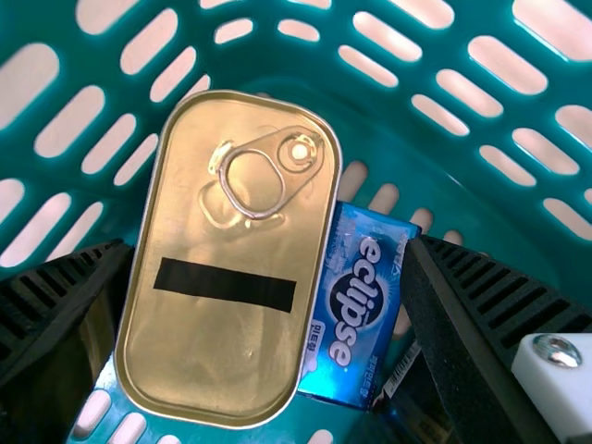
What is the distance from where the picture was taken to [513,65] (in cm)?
10.4

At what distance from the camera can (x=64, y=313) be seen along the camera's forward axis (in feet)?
0.263

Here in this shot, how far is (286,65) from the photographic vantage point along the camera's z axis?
0.500 ft

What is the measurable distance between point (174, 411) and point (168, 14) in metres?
0.115

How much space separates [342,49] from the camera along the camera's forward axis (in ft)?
0.446

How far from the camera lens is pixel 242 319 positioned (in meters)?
0.112

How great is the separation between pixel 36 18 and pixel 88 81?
20 millimetres

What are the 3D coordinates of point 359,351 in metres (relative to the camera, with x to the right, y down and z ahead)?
(0.024, 0.052, 0.139)

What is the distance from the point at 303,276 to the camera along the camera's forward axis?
11.5cm

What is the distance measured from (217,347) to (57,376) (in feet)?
0.151

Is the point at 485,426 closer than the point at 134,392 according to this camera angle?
Yes

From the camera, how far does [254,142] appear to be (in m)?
0.114

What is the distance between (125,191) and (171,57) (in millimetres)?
52

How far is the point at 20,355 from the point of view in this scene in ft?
0.220

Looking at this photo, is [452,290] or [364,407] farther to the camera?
[364,407]

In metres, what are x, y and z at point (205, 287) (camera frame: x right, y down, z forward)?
(-0.028, 0.022, 0.111)

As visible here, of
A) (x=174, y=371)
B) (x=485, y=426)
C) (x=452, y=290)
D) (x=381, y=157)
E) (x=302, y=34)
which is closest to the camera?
(x=485, y=426)
